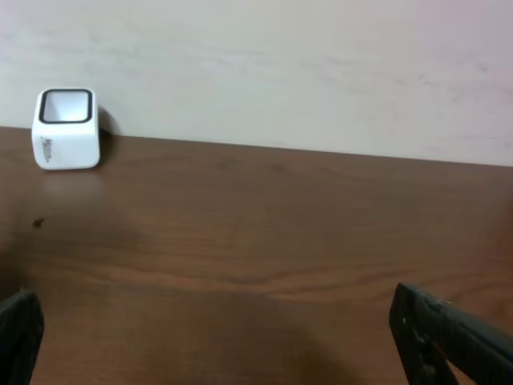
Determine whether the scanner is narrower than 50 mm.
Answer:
no
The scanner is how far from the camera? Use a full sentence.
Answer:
The distance between the lens and the scanner is 463 mm.
